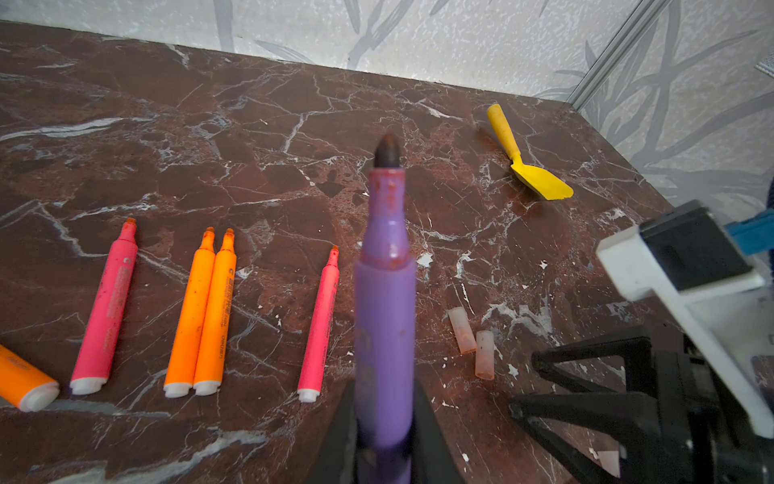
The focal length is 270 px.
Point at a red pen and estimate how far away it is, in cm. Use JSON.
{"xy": [313, 370], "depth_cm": 19.1}
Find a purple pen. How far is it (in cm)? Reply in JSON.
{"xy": [385, 266], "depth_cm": 5.5}
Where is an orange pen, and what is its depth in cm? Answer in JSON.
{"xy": [178, 382], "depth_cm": 16.7}
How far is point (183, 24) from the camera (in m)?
0.400
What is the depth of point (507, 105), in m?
0.568
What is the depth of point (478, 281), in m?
0.292
